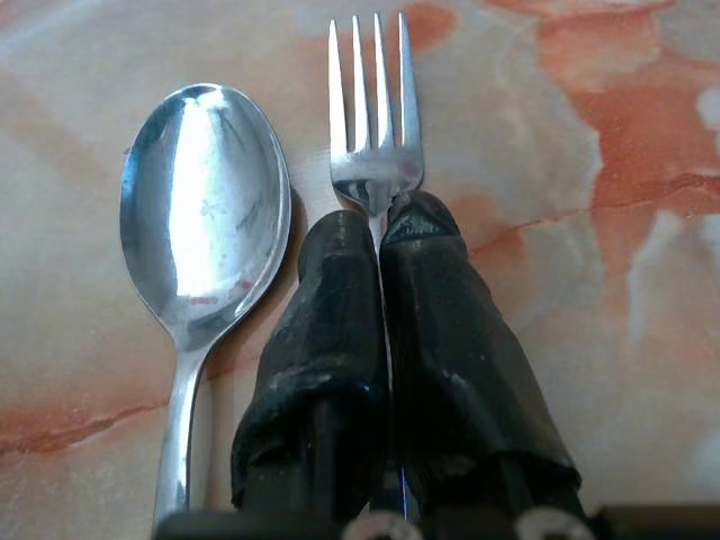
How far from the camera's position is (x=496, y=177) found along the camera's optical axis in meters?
0.114

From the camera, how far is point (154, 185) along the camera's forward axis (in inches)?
4.64

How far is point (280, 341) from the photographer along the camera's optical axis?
2.68 inches

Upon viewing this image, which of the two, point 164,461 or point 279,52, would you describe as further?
point 279,52

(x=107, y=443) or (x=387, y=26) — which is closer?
(x=107, y=443)

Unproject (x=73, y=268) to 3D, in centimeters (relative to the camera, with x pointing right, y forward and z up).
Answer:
(-7.2, 11.4, -0.1)

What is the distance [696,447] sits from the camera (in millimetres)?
85

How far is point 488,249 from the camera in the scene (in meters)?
0.106

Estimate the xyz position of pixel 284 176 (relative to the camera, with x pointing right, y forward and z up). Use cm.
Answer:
(-1.9, 11.3, 2.2)

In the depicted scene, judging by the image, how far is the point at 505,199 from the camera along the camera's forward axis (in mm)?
111

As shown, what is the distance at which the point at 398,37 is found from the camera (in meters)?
0.135

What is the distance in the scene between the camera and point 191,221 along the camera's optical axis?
4.35 inches

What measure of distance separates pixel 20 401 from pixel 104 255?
0.037 metres

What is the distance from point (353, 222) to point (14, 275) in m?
0.089

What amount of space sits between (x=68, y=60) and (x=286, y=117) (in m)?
0.089

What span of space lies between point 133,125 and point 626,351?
13.9cm
